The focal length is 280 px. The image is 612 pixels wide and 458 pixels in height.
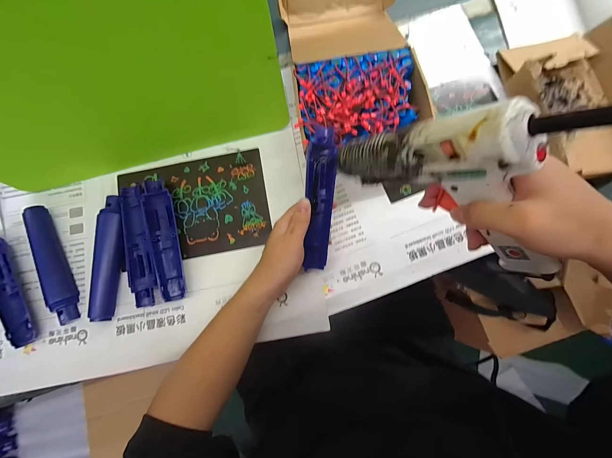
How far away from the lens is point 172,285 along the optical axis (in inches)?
14.35

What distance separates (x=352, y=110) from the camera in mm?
346

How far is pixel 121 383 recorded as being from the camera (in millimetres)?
460

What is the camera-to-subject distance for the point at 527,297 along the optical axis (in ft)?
2.308

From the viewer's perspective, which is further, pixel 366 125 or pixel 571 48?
pixel 571 48

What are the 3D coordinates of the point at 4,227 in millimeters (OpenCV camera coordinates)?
(-425, -2, 391)

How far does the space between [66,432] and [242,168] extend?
58.4 cm

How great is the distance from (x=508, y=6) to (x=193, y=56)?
0.546m

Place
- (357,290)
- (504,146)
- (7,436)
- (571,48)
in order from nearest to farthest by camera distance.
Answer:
(504,146)
(357,290)
(571,48)
(7,436)

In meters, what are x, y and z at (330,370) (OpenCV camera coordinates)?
(0.039, 0.222, 0.434)

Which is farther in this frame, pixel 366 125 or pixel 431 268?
pixel 431 268

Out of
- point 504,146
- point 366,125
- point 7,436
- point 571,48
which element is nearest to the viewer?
point 504,146

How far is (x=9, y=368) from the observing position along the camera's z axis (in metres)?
0.346

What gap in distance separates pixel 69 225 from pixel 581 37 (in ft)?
2.590

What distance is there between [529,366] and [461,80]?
986 mm

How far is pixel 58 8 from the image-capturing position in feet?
1.139

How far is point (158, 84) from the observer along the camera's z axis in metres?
0.501

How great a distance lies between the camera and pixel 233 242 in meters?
0.384

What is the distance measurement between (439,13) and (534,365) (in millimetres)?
1064

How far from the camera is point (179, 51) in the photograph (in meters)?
0.518

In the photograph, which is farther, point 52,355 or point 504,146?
point 52,355

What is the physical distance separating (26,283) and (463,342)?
951 millimetres

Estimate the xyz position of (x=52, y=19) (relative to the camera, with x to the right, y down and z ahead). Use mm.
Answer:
(-310, -257, 340)
